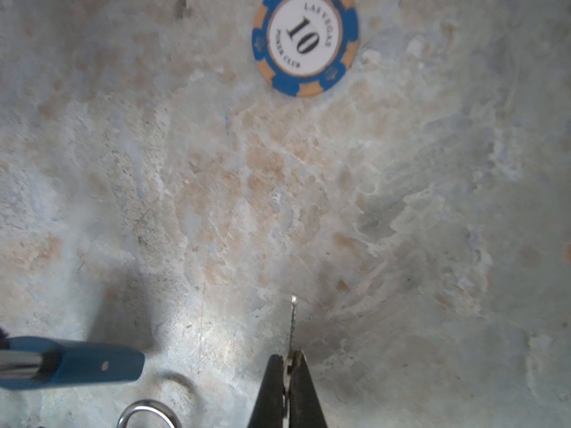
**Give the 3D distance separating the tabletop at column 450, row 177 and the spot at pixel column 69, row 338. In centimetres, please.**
18.1 centimetres.

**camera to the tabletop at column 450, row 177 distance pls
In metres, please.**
0.095 metres.

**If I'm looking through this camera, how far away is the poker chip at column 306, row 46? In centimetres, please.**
9.7 centimetres.

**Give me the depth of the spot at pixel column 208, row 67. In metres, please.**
0.101 metres.

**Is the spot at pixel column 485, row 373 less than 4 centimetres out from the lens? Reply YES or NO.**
NO.

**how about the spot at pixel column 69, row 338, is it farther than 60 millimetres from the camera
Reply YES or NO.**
YES.

